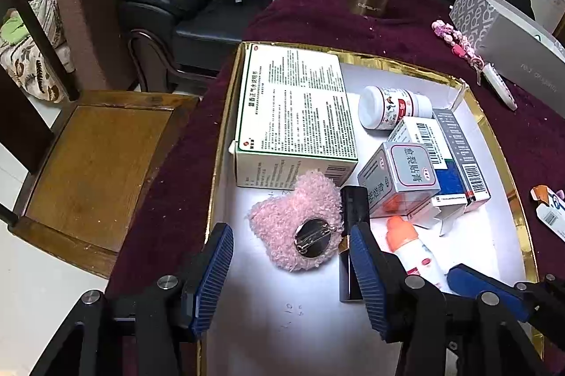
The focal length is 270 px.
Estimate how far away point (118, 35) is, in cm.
90.8
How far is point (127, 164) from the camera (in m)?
0.478
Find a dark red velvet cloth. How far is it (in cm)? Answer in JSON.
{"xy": [310, 12], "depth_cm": 31.6}
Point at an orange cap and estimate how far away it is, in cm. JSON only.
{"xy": [401, 232], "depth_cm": 15.7}
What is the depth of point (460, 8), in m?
0.377
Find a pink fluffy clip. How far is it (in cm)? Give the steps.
Location: (276, 218)
Opposite edges: (266, 248), (340, 201)
Size in pixels = sqrt((340 - 266)^2 + (248 - 201)^2) = 88 px
Real size: about 4.9 cm
Distance from the camera = focal length * real size / size in pixels = 270 * 4.9 / 88 = 15.0 cm
